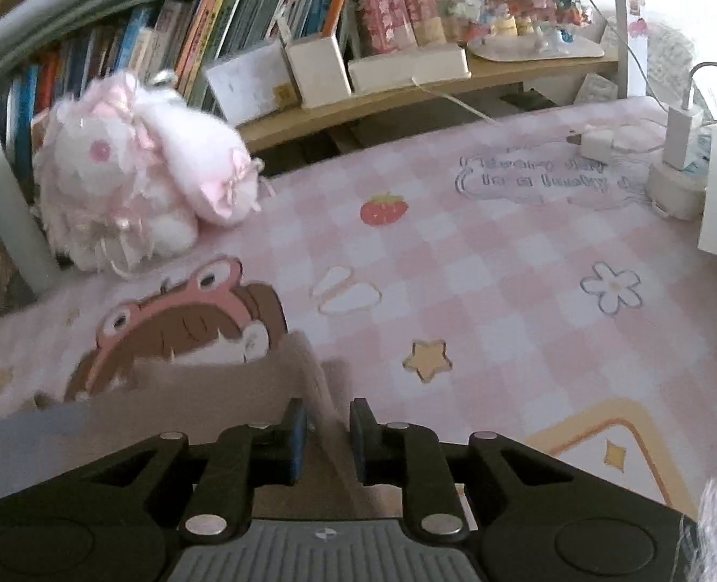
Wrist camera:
Work out how far the point at (43,196) is from the garment located at (208,401). Round it. Tell me briefly.
About 12 in apart.
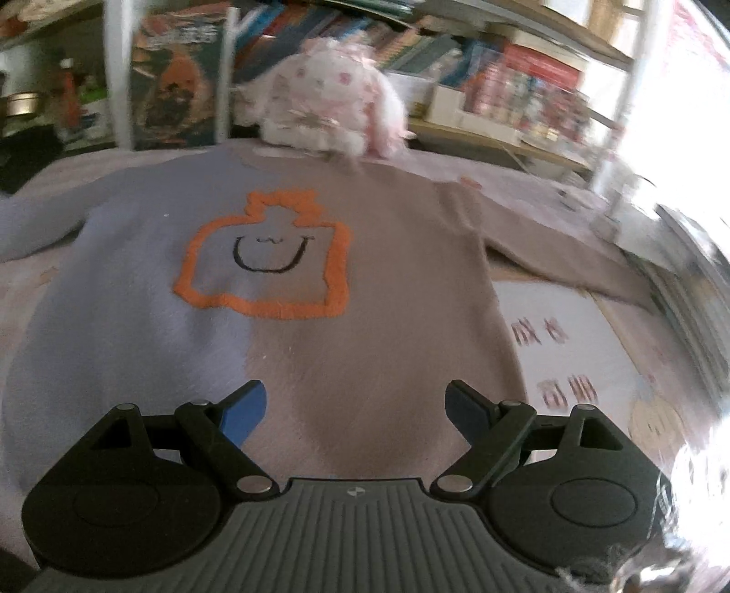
Work out how far the pink-and-white plush toy located at (328,114) is from the white printed sheet located at (571,356). Round it. Tell me briefly.
About 16 in apart.
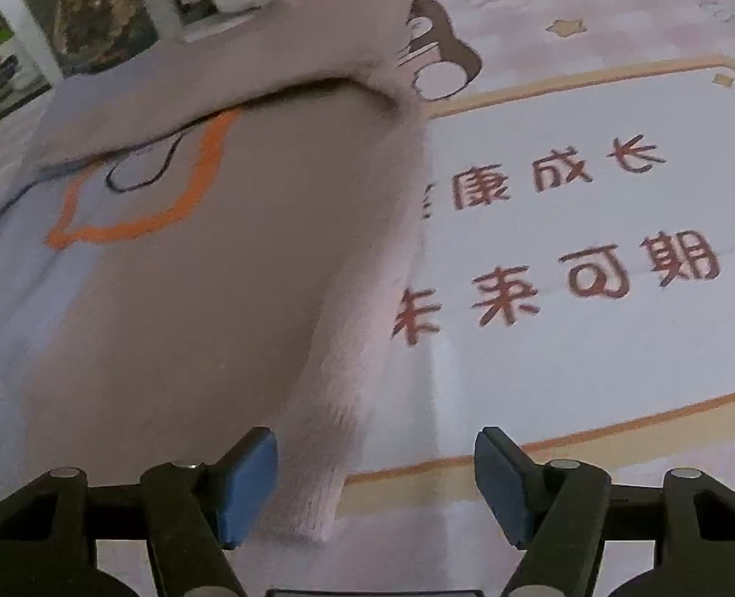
Work out how far the folded sleeve located at (271,49) is from the point at (186,401). Round it. Tell me briefly.
About 11 in apart.
